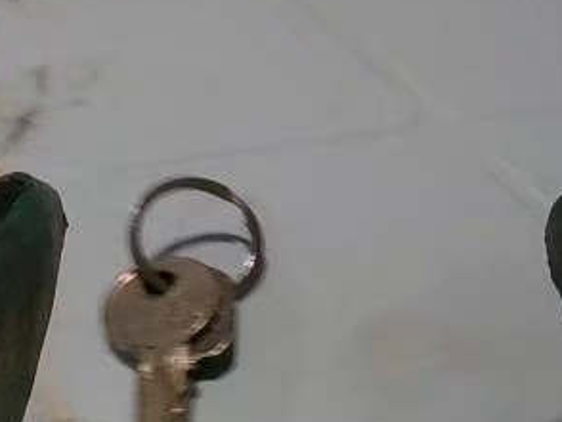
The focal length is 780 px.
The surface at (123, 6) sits 24.5 cm from the camera.
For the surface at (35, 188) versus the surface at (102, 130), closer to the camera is the surface at (35, 188).
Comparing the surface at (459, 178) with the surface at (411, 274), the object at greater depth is the surface at (459, 178).
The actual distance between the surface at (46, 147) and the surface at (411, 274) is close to 9.1 cm.
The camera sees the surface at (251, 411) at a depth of 12.8 cm.
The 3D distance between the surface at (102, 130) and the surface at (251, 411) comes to 9.0 cm.
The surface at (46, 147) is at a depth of 18.3 cm.
